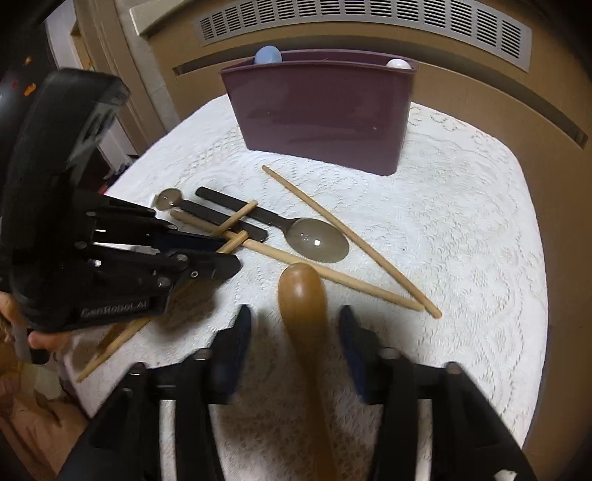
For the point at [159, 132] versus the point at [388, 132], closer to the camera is the point at [388, 132].
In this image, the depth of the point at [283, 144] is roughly 22.0 centimeters.
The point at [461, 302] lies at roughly 12.3 centimeters from the camera.
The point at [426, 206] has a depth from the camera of 17.0 centimeters.
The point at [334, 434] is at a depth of 9.5 centimeters.
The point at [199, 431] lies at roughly 4.3 centimeters from the camera.
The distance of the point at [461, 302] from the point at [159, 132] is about 73.3 centimeters.
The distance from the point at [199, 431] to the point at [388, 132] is 21.1 centimeters.
